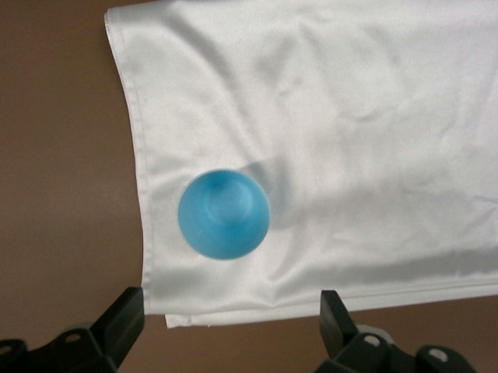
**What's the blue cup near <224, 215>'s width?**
7.9cm

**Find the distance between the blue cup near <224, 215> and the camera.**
25.4cm

